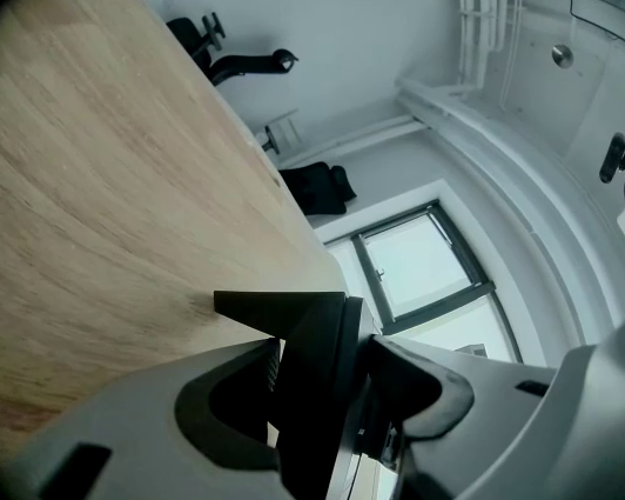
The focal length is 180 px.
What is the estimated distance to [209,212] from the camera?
0.15m

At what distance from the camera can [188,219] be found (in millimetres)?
126

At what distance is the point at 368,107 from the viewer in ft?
5.34

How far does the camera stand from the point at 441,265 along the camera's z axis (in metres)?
1.30

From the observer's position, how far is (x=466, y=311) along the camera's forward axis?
1.08m

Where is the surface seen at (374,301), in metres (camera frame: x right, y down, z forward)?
(0.503, 0.426, 1.374)

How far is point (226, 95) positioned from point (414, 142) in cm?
194.6

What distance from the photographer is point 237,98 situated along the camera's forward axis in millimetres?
1316

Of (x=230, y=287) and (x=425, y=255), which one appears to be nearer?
(x=230, y=287)

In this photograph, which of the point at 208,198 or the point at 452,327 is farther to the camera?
the point at 452,327

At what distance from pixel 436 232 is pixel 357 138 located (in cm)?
118.9

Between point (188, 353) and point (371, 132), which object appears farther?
point (371, 132)

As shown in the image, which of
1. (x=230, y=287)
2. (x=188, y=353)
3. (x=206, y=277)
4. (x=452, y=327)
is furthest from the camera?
(x=452, y=327)

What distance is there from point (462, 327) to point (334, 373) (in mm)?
1612

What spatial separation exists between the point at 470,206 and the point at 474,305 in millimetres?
787

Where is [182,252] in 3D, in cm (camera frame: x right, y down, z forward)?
(-9.3, 0.2, 11.2)

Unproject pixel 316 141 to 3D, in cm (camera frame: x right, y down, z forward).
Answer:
(3.9, -127.4, 190.1)

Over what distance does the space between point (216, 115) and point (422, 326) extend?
5.155 feet

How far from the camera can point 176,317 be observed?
0.09m

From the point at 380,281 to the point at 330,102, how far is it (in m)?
1.86

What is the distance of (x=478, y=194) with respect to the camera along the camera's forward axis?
1.09m

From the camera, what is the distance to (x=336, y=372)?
0.07 meters

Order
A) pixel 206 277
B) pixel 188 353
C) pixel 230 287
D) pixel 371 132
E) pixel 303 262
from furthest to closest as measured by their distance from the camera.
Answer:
pixel 371 132 → pixel 303 262 → pixel 230 287 → pixel 206 277 → pixel 188 353
